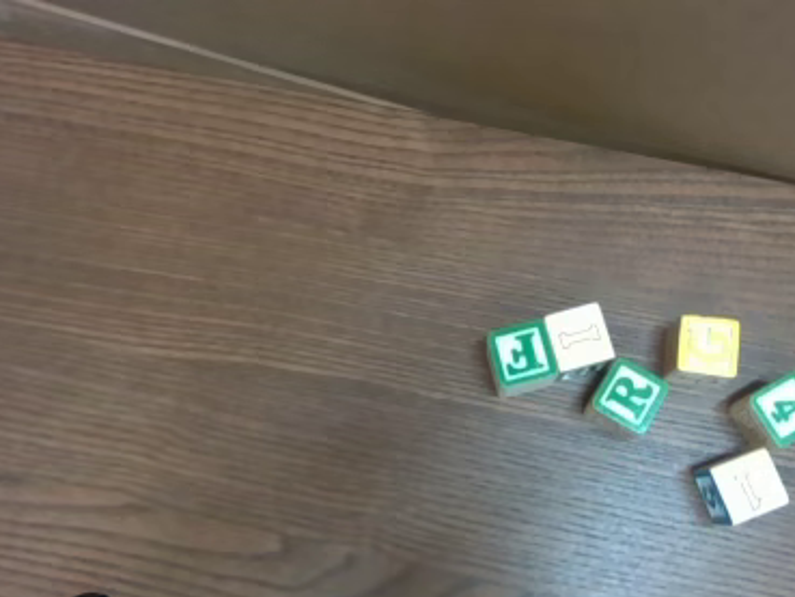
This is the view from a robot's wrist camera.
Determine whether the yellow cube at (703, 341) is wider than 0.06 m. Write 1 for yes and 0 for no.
0

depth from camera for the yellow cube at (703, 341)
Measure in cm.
35.6

